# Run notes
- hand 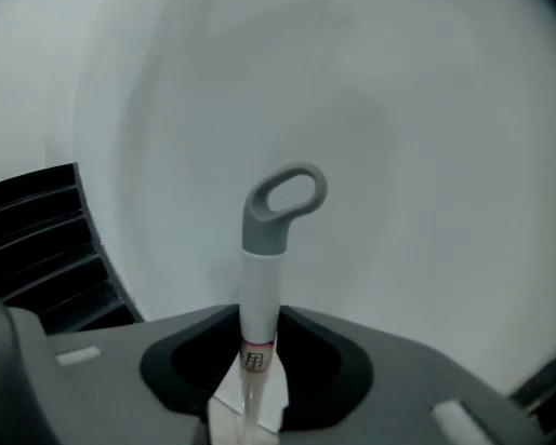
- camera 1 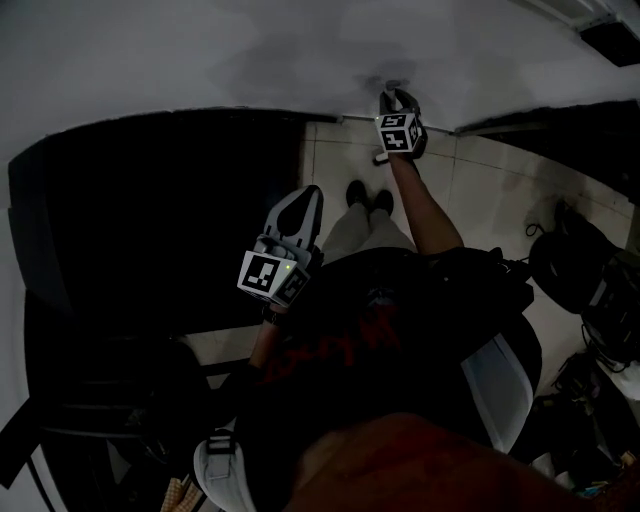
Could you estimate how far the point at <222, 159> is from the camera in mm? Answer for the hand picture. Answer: 123 mm
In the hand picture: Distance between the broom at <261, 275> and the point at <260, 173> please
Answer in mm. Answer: 70 mm
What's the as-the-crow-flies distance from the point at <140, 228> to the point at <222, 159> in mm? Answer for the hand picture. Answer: 239 mm
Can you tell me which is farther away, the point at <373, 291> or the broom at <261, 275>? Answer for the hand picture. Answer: the point at <373, 291>
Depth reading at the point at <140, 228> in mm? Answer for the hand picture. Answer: 235 mm
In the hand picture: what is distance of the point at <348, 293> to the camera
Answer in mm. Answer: 114 mm
